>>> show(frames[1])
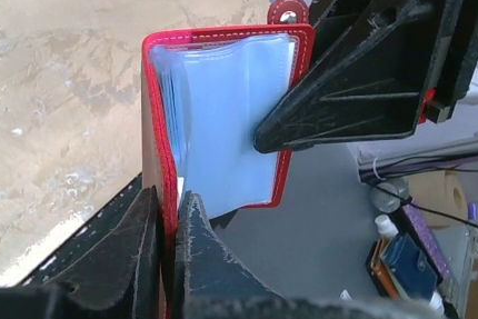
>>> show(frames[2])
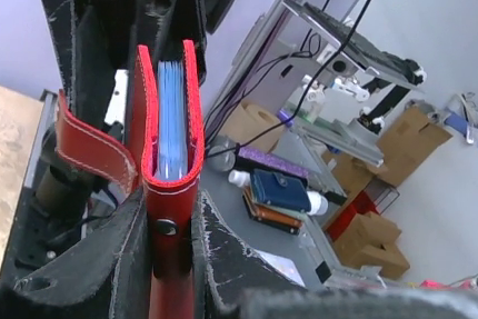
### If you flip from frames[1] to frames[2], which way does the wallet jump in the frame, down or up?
Up.

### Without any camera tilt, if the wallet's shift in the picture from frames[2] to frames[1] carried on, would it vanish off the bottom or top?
Bottom.

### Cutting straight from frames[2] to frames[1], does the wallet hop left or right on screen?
Right.

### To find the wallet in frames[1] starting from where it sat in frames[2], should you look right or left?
Right.

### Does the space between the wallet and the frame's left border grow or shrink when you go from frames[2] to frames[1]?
Grow.

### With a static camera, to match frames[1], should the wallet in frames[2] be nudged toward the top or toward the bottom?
Toward the bottom.

